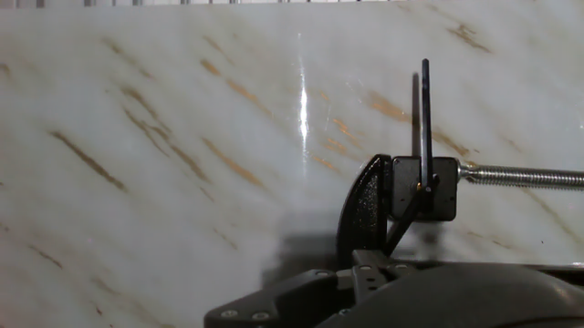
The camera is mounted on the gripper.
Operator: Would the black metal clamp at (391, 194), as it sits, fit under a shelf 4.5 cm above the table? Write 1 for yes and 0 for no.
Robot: 1
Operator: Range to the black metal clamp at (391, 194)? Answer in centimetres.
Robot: 35.4 cm
